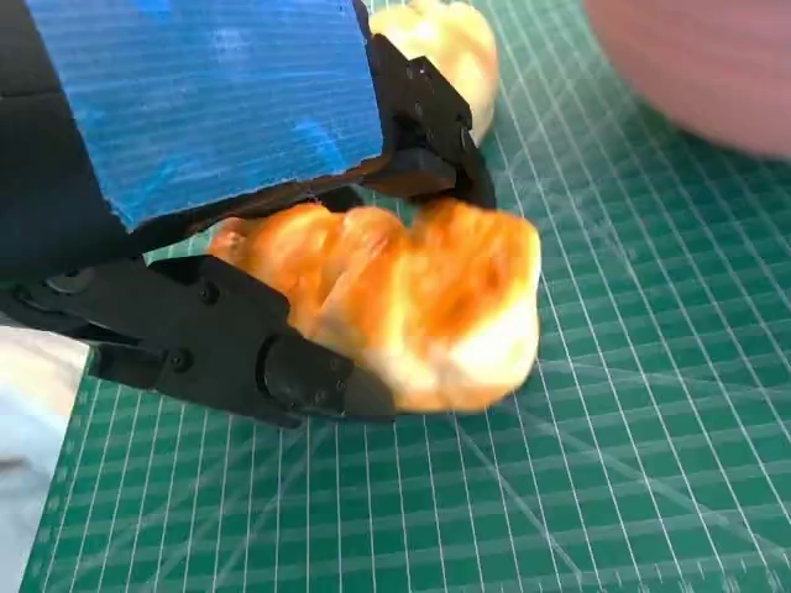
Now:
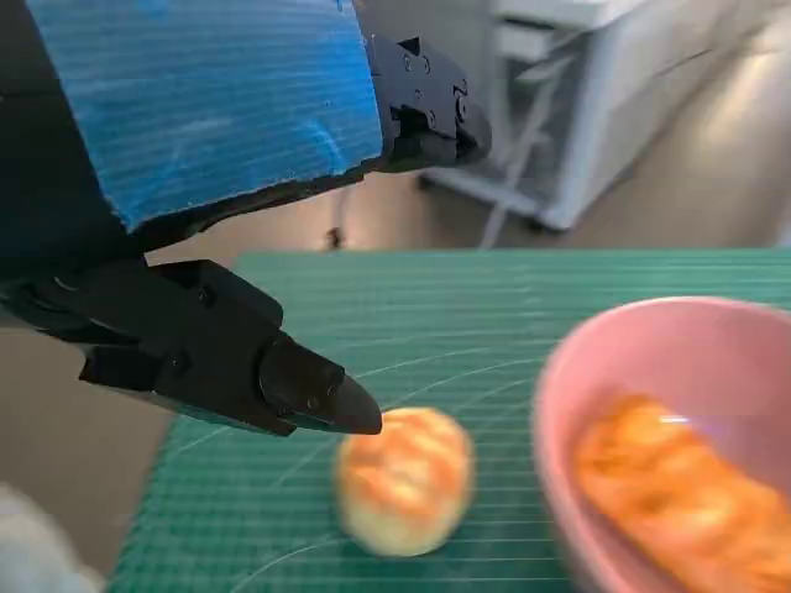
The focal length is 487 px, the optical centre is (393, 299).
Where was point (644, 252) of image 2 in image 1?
out of view
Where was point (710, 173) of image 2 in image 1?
out of view
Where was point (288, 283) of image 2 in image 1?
out of view
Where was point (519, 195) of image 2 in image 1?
out of view
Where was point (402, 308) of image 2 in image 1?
out of view
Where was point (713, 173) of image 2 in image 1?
out of view
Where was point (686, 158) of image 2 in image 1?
out of view
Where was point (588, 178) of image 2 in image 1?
out of view
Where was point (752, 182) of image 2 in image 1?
out of view
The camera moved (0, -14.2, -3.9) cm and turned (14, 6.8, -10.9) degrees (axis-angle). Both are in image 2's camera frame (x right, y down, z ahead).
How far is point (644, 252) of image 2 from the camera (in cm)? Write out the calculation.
Same point in image 1: out of view, so can't triangulate
Estimated depth ≈ 46.0 cm
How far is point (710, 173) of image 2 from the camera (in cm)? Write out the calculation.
Same point in image 1: out of view, so can't triangulate
Estimated depth ≈ 150.1 cm
